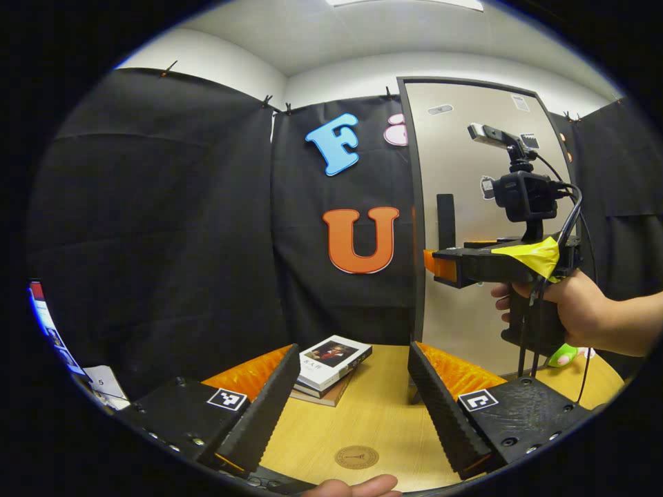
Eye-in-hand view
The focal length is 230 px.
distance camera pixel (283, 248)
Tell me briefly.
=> In this image, the depth of pixel (283, 248) is roughly 95.0 centimetres.
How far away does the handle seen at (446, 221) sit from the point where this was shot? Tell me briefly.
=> The estimated depth of the handle seen at (446, 221) from the camera is 33.7 centimetres.
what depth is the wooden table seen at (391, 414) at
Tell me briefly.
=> From the lens, the wooden table seen at (391, 414) is about 39.9 centimetres away.
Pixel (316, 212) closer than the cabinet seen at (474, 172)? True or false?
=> false
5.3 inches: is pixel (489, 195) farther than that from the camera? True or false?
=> true
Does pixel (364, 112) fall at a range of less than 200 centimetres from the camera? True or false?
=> true
